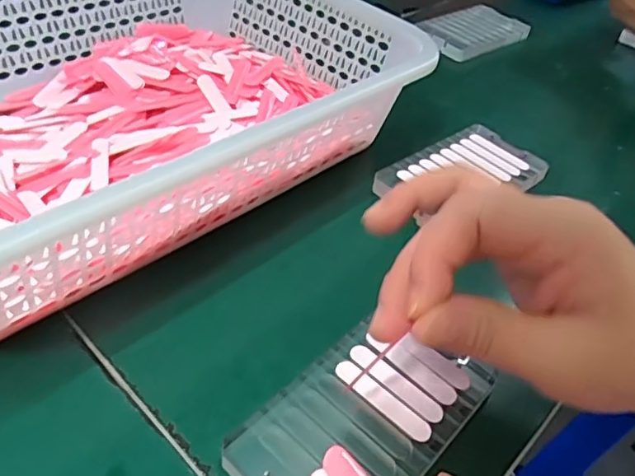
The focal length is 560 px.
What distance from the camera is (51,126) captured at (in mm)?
376

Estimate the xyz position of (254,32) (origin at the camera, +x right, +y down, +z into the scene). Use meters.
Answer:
(-0.055, -0.180, 0.488)

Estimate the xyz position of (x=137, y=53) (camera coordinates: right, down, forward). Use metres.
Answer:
(-0.140, -0.143, 0.432)

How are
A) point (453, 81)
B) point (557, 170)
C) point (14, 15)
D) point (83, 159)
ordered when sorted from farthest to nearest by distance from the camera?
point (453, 81), point (557, 170), point (14, 15), point (83, 159)

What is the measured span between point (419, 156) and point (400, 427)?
213 mm

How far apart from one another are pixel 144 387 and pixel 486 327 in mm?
157

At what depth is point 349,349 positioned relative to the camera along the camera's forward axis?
0.274 m

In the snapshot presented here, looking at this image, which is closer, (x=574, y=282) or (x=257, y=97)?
(x=574, y=282)

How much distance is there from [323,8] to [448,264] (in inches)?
12.19

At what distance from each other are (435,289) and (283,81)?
275 mm

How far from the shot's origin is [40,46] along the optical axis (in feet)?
1.368

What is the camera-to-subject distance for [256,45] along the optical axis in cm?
49.1

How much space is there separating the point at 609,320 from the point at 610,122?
0.366 metres

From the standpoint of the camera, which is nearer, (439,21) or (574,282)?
(574,282)

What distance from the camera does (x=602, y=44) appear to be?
0.609 metres

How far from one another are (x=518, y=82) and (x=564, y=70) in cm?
6.7

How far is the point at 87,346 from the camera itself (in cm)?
27.0

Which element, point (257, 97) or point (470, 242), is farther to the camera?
point (257, 97)

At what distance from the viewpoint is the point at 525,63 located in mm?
572

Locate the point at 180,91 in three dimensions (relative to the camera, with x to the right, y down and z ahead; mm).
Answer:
(-97, -103, 393)

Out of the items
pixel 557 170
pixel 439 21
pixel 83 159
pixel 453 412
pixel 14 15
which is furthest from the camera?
pixel 439 21

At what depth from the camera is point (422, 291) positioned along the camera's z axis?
0.632 ft

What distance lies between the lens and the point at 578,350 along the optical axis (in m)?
0.186
